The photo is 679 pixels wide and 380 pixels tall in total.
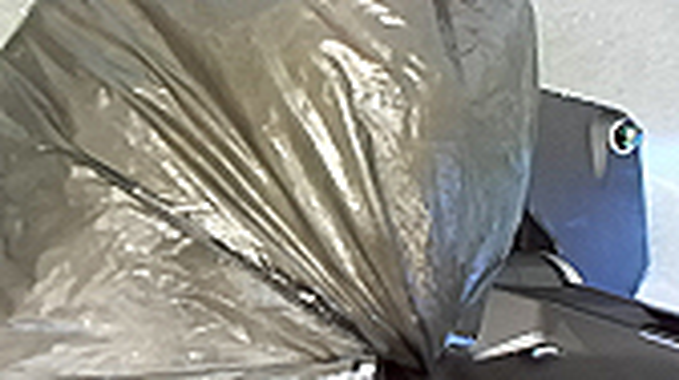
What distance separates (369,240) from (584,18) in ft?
3.692

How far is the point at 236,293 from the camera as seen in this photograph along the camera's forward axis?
132 mm

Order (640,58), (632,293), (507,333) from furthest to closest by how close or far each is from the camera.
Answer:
(640,58) > (632,293) > (507,333)

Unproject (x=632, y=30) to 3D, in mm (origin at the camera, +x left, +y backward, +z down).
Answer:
(-790, -987, -432)

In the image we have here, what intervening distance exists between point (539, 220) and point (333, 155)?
0.483m

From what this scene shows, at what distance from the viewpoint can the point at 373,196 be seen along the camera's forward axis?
0.127 metres

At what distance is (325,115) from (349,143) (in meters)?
0.013

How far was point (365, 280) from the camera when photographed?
0.419ft

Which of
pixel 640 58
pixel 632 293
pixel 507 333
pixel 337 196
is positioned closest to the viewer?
pixel 337 196

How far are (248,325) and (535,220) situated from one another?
491mm

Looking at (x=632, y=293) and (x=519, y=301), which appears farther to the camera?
(x=632, y=293)

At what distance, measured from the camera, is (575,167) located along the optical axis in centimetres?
55.4

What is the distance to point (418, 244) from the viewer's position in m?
0.128

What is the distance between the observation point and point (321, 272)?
12.9cm

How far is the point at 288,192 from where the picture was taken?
13.0cm

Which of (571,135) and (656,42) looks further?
(656,42)

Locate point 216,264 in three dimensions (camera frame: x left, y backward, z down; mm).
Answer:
(44, -132, 27)

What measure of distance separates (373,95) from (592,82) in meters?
1.072

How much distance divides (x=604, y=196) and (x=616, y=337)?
40.9 centimetres

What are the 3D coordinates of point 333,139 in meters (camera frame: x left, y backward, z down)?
(0.002, -0.130, -0.018)

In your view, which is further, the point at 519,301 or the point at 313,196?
the point at 519,301

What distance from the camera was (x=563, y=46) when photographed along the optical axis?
3.047ft

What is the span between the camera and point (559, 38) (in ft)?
3.037
